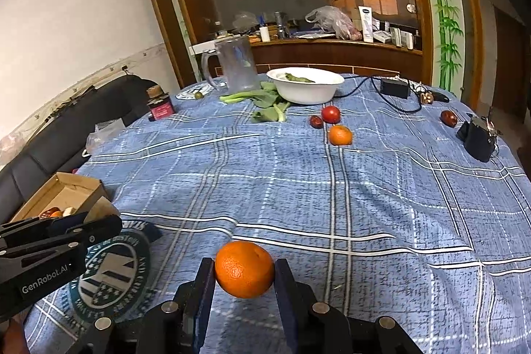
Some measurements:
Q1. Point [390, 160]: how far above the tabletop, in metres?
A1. Its height is 0.022 m.

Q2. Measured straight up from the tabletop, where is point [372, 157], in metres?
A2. It's 0.029 m up.

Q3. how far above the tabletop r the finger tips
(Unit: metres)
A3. The drop is 0.048 m.

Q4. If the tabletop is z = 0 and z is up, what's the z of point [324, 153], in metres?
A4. Its height is 0.024 m.

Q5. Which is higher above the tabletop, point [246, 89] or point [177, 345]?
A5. It's point [177, 345].

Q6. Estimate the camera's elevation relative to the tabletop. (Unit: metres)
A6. It's 0.164 m up.

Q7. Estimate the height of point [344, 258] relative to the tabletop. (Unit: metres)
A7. It's 0.000 m up.

